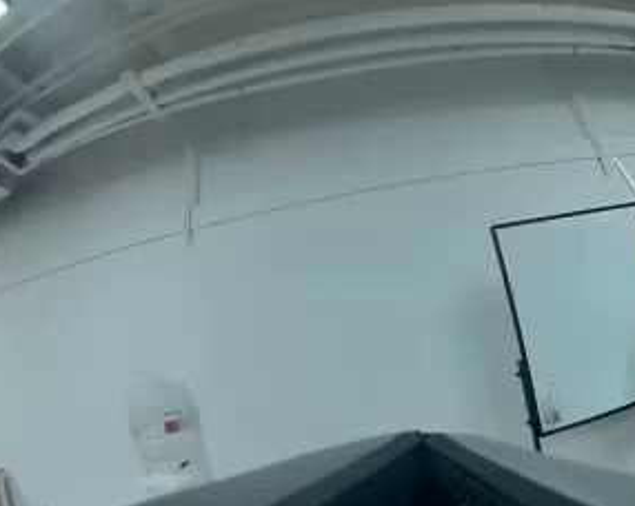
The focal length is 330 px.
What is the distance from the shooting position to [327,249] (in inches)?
68.32

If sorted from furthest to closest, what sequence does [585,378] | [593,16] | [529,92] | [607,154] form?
1. [529,92]
2. [607,154]
3. [593,16]
4. [585,378]

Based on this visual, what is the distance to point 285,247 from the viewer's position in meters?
1.80

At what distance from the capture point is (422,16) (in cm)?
133.7

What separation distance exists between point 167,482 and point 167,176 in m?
1.73

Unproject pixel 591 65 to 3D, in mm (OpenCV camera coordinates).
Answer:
(1810, -1380, 1653)

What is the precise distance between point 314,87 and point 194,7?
0.85 m

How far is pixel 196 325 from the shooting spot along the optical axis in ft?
5.96

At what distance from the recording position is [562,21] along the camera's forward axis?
1209 mm

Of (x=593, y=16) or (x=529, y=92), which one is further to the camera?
(x=529, y=92)

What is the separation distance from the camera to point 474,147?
169.3 centimetres

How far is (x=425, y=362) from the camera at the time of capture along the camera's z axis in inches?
57.13

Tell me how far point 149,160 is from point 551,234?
2.44 meters

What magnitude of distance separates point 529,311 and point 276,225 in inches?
52.39

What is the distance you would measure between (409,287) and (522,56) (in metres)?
1.80

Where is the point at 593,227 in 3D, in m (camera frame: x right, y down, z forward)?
(1.166, -0.125, 1.116)

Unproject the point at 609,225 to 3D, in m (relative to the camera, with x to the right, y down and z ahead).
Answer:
(1.247, -0.138, 1.095)

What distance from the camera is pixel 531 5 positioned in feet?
3.97

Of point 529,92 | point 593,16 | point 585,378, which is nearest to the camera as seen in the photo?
point 585,378

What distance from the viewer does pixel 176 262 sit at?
6.428 feet

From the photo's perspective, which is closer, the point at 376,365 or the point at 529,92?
the point at 376,365

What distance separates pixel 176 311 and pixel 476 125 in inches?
78.58

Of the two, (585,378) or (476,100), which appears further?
(476,100)
